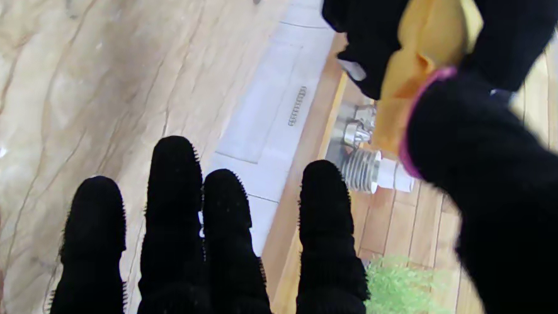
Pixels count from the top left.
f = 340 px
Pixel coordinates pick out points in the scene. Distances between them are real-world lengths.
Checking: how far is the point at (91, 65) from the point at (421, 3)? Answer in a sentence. The vector from the point at (91, 65) to the point at (421, 3) has a length of 17.9 centimetres.
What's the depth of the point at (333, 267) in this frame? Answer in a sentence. The point at (333, 267) has a depth from the camera of 10.8 centimetres.
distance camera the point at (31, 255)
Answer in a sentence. The distance between the lens and the point at (31, 255) is 19.3 centimetres.
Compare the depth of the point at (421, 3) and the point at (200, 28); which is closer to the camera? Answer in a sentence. Measured from the camera, the closer of the point at (421, 3) and the point at (200, 28) is the point at (421, 3).
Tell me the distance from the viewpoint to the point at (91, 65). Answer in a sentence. The distance from the camera to the point at (91, 65) is 20.0 centimetres.
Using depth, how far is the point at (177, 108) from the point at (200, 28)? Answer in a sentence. The distance of the point at (177, 108) from the point at (200, 28) is about 8.2 centimetres.
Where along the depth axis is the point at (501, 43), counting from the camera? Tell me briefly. The scene depth at the point at (501, 43) is 13.8 centimetres.
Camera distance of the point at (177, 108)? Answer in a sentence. The photo places the point at (177, 108) at a depth of 33.7 centimetres.
